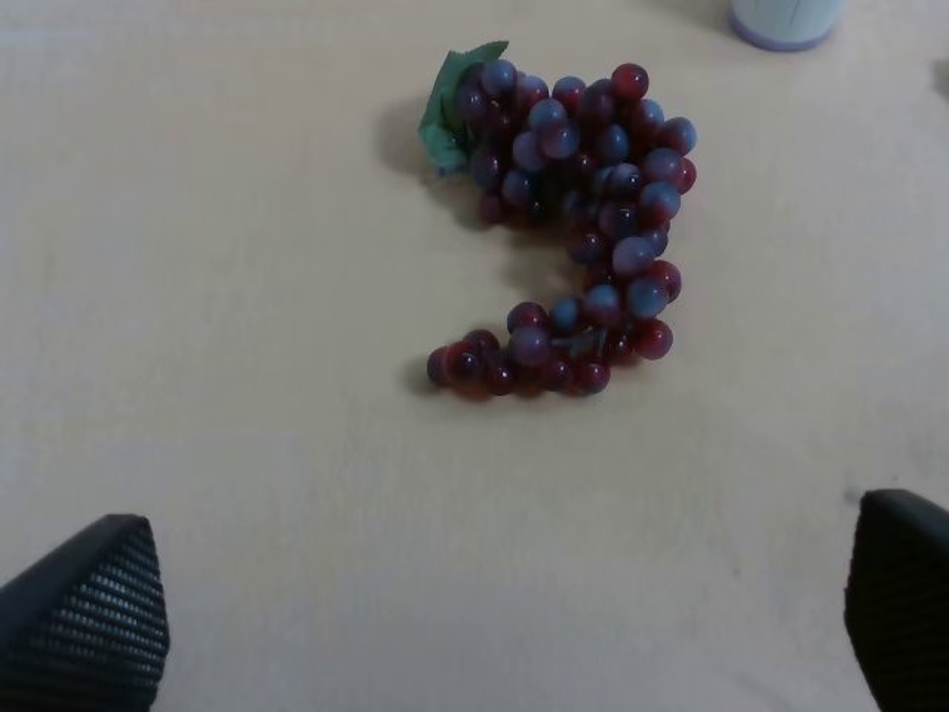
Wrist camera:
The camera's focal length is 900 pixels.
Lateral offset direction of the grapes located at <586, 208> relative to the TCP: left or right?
Right
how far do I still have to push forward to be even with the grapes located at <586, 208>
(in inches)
~13 inches
